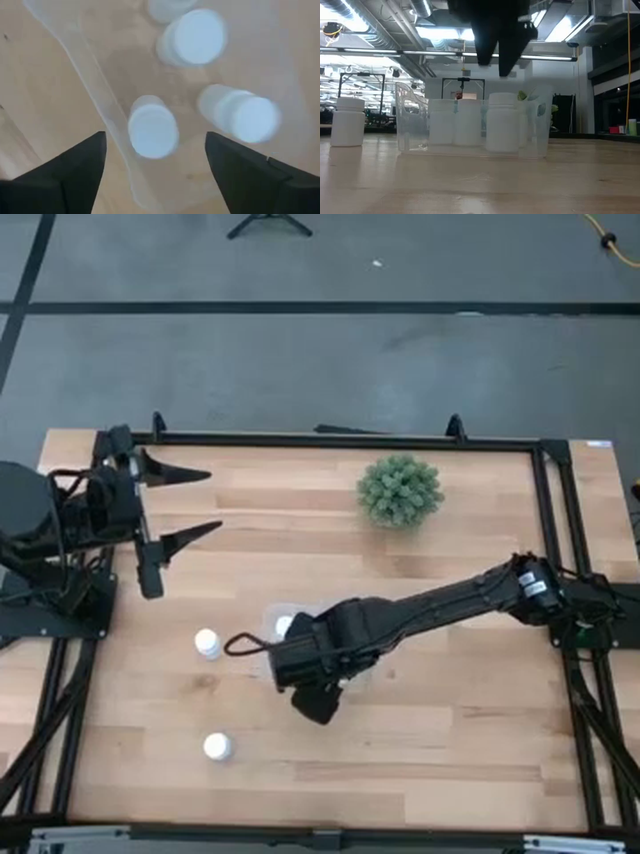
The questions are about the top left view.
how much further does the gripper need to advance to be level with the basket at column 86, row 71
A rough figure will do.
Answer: 11cm
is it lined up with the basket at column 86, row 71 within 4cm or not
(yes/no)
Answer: no
